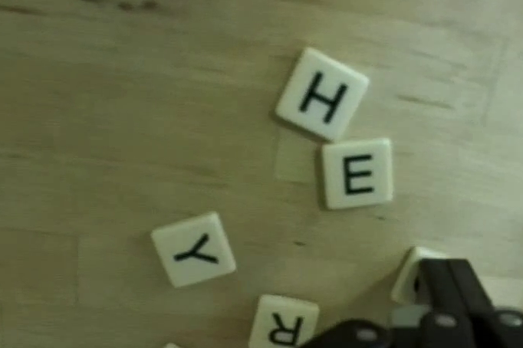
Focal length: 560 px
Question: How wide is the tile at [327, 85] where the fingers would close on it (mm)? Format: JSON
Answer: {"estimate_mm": 19}

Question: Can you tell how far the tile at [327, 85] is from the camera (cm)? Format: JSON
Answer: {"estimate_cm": 14.4}

